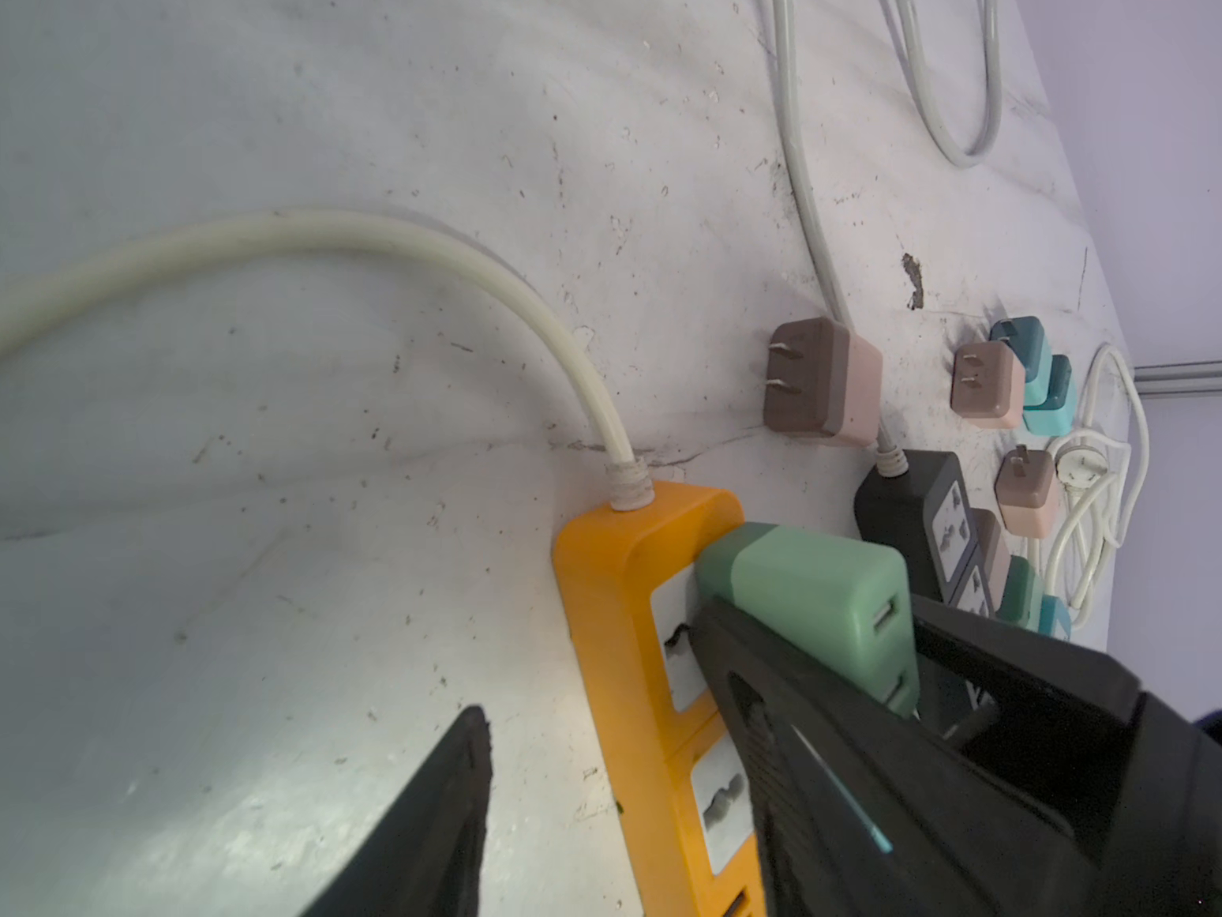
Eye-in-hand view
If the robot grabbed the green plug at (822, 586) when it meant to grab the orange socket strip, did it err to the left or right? Right.
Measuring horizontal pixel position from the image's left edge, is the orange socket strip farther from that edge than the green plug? No.
